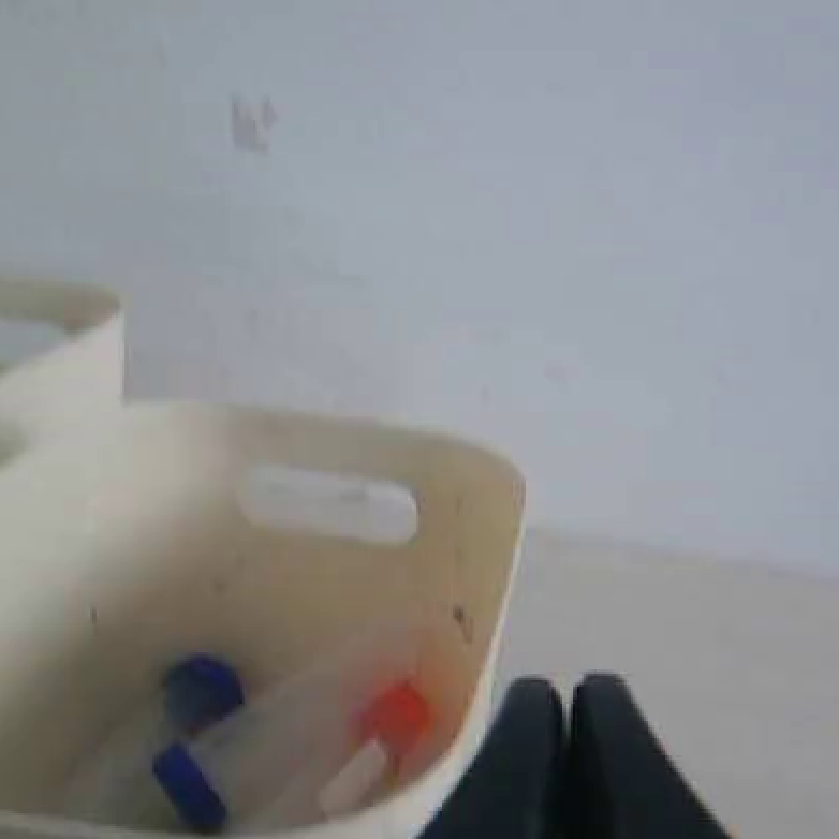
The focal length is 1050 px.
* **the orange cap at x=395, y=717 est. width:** 2.5 cm
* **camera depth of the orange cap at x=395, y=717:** 48.3 cm
